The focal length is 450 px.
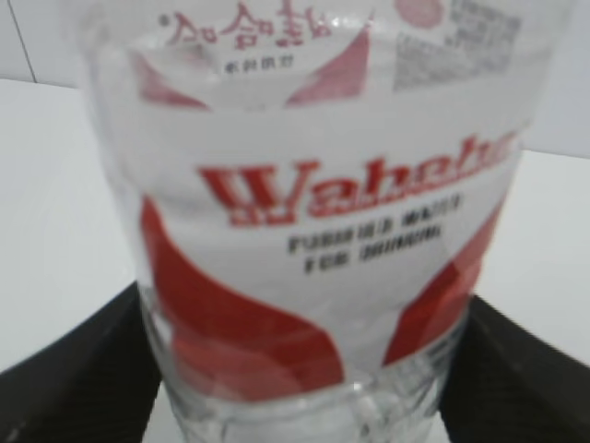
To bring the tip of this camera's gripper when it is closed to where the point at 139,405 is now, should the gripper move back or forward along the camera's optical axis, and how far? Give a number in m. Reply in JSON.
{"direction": "back", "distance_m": 0.022}

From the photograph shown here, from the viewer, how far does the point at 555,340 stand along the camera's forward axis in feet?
0.66

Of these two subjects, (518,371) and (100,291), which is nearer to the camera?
(518,371)

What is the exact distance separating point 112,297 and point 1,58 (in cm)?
35.2

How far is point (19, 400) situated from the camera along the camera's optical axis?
6.6 cm

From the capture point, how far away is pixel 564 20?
0.949 feet

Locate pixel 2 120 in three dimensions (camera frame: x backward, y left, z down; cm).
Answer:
(-38.2, 24.7, -7.1)

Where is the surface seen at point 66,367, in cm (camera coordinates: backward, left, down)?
(-7.6, 3.8, 2.7)

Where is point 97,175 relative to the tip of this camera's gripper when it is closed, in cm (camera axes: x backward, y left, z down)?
(-19.1, 13.6, -4.5)

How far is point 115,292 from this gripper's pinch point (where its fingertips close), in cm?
13.9

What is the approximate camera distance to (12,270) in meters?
0.24

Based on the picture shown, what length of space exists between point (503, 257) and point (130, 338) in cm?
20.9

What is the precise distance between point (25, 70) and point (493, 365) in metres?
0.50

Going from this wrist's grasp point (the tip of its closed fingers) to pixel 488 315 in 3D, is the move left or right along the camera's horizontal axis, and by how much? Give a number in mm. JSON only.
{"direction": "right", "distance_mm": 40}

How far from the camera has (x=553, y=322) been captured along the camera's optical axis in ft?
0.69

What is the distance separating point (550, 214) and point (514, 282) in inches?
2.77

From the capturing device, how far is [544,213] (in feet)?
0.90

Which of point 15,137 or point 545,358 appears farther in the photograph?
point 15,137

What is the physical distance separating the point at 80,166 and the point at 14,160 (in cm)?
5.3

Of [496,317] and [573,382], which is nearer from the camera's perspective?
[573,382]

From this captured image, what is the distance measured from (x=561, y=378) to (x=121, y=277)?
0.21 meters

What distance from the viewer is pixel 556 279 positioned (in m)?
0.23

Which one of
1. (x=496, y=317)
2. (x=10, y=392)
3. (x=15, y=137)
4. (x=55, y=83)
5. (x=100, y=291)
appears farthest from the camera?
(x=55, y=83)

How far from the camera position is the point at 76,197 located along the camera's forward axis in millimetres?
291

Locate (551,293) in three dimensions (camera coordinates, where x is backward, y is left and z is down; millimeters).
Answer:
(-223, -124, 43)

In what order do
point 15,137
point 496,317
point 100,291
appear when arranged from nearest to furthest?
point 496,317, point 100,291, point 15,137

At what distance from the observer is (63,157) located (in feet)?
1.09
